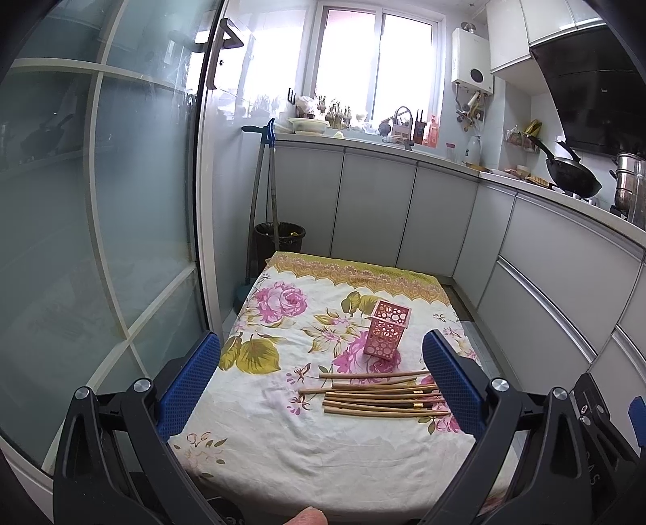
Edge to edge, how wide is the pink perforated holder at (x=389, y=323)?
[A] 6.6 cm
[B] 3.2 cm
Answer: A
i need the depth for the black bin
[A] 24.4 cm
[B] 11.2 cm
[C] 115.9 cm
[D] 53.2 cm
Answer: C
Out of the pink perforated holder at (x=389, y=323) and the floral cloth at (x=261, y=440), which is closer in?
[A] the floral cloth
[B] the pink perforated holder
Answer: A
How long is the pink perforated holder at (x=389, y=323) physically?
[A] 11.9 cm
[B] 23.5 cm
Answer: A
